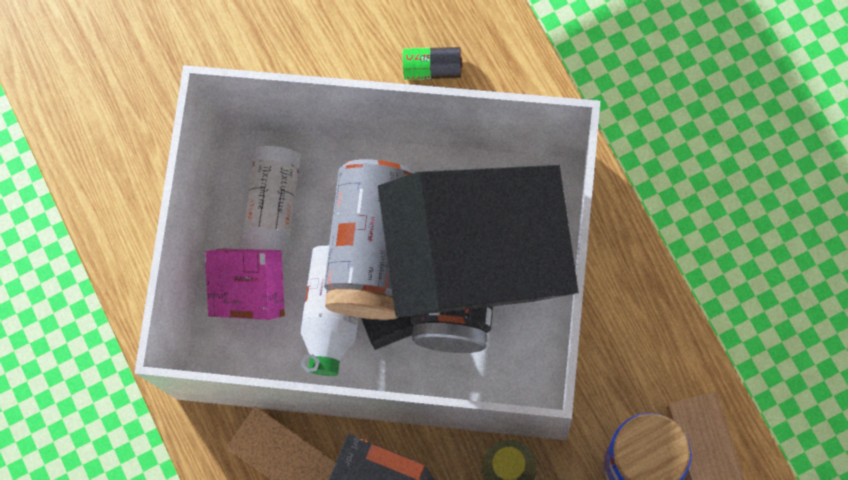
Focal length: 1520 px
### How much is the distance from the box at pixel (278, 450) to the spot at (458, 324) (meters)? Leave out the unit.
0.22

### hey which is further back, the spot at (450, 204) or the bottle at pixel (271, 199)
bottle at pixel (271, 199)

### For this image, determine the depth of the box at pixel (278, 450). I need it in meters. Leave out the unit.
1.49

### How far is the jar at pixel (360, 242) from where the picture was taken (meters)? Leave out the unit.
1.40

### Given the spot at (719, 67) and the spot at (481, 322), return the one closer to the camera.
spot at (481, 322)

